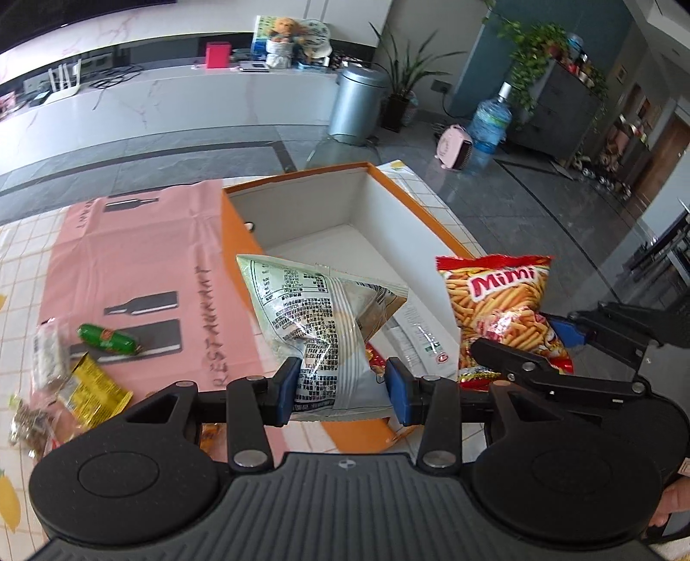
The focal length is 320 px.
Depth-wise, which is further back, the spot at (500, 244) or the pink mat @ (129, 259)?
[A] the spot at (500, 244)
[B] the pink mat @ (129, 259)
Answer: A
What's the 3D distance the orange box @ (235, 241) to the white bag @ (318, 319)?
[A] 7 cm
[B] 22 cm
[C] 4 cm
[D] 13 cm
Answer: B
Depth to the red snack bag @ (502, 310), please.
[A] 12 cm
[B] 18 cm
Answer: B
